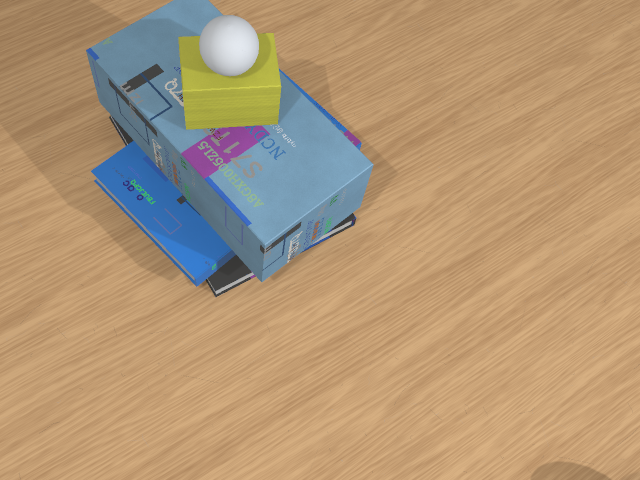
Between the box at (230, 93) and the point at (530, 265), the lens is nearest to the box at (230, 93).
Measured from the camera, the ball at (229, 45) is 0.542 meters away.
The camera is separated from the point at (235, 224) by 0.604 meters.
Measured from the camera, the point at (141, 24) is 0.653 meters away.
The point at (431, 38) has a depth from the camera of 0.817 meters.
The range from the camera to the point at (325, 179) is 0.607 meters.
